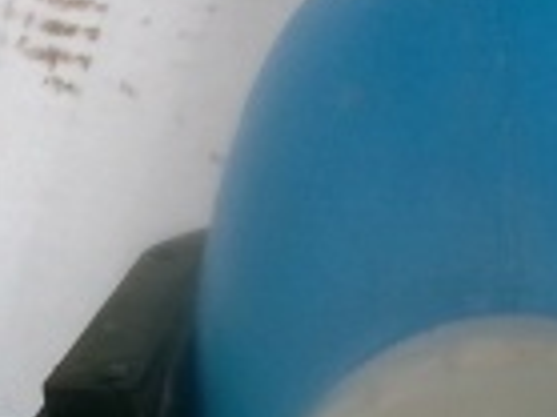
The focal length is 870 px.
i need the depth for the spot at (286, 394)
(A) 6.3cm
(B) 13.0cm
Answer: (A)
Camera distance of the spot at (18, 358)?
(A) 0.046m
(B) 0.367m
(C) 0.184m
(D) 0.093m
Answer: (B)
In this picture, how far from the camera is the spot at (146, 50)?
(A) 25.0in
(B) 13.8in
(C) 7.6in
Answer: (B)
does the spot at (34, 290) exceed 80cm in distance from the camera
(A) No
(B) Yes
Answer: (A)
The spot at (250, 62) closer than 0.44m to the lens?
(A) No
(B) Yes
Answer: (B)
